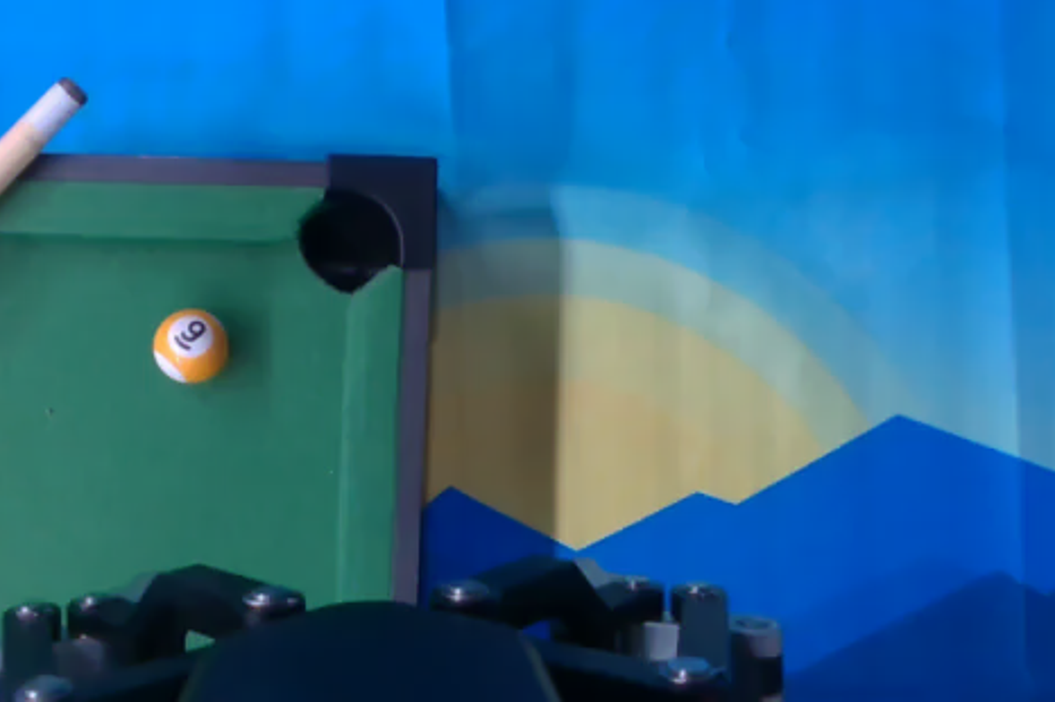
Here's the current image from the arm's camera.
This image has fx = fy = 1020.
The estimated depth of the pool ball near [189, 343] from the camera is 34.4 cm.
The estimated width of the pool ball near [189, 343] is 2.4 cm.
